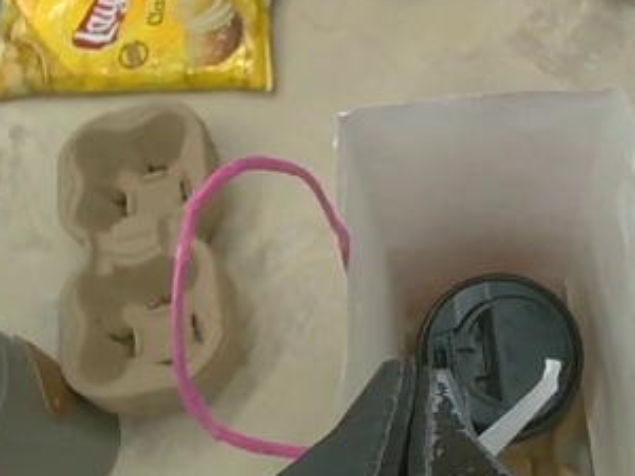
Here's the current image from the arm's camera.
Input: Identify whichever of the spot at pixel (576,136) and the spot at pixel (449,428) lies farther from the camera. Reply in plain English.
Output: The spot at pixel (576,136) is further away.
Input: For the spot at pixel (3,83) and the spot at pixel (587,142), which is farther from the camera? Reply in plain English.
Output: I think the spot at pixel (3,83).
Input: How far does the spot at pixel (225,305) lie from the point of view of this shot? Use cm. Reply in plain English.
Output: 53.4 cm from the camera.
Input: How far into the scene is the spot at pixel (365,151), counting from the camera? Use cm. Reply in plain English.
Output: Roughly 34.8 cm.
